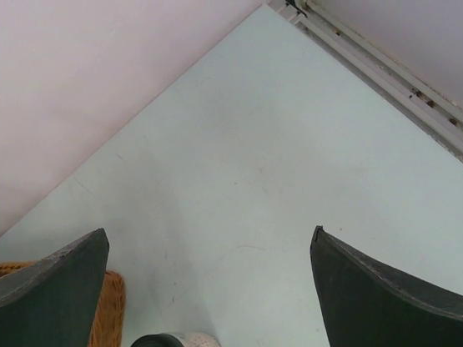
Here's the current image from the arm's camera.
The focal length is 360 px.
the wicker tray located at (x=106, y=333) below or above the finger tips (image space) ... below
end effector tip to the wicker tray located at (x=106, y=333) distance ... 369 millimetres
